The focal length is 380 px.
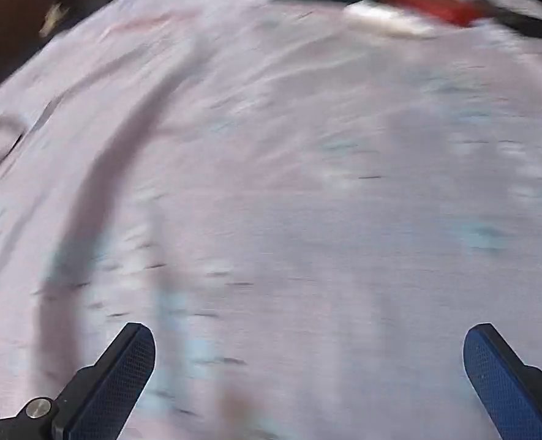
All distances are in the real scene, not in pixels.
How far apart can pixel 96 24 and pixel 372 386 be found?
0.654m

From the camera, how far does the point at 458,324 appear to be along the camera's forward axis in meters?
0.151

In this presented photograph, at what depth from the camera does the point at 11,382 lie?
0.471 feet

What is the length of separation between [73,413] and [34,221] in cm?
20.0

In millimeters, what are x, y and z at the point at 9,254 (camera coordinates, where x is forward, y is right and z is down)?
(202, -171, 22)

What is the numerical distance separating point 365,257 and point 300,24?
340 mm

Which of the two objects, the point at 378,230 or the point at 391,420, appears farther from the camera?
the point at 378,230

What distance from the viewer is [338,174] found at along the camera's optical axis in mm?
224

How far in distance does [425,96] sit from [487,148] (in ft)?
0.248

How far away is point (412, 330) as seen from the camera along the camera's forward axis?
152 millimetres

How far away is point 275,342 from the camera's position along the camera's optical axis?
156 millimetres

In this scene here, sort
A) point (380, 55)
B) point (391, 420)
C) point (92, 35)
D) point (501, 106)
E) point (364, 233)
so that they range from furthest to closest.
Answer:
point (92, 35), point (380, 55), point (501, 106), point (364, 233), point (391, 420)

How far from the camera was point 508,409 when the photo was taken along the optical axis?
69mm

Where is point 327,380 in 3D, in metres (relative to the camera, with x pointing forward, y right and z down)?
(0.142, 0.022, 0.065)

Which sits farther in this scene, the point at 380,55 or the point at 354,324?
the point at 380,55

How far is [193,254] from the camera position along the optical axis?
193 millimetres

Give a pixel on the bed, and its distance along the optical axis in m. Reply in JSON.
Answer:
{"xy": [312, 178], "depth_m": 0.224}

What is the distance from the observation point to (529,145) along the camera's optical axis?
0.758ft
